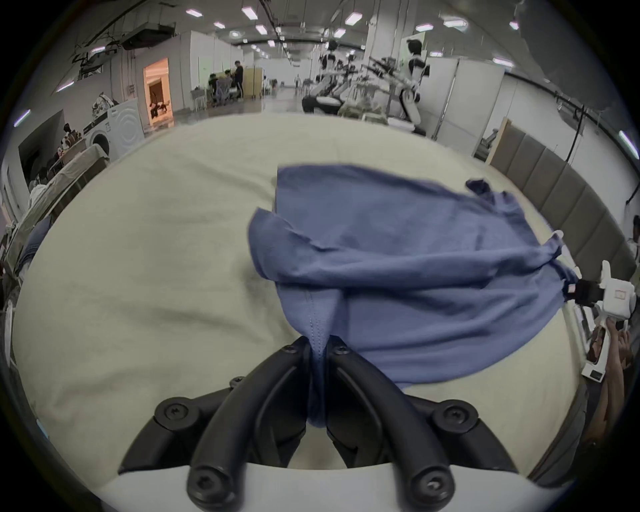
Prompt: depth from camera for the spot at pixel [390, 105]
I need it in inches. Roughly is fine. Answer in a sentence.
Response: The z-distance from the camera to the spot at pixel [390, 105] is 129 in.

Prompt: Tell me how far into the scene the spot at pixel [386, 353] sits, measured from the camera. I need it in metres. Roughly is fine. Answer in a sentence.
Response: In camera coordinates, the spot at pixel [386, 353] has a depth of 0.12 m.

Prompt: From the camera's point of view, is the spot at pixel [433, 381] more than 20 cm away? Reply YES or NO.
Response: NO

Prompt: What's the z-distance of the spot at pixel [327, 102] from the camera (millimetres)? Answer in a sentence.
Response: The spot at pixel [327, 102] is at a depth of 2659 mm.

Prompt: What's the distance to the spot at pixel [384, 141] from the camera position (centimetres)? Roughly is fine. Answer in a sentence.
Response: From the viewpoint of this photo, the spot at pixel [384, 141] is 47 cm away.

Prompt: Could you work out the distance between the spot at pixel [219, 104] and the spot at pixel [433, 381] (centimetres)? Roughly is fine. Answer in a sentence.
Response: The Euclidean distance from the spot at pixel [219, 104] to the spot at pixel [433, 381] measures 735 cm.

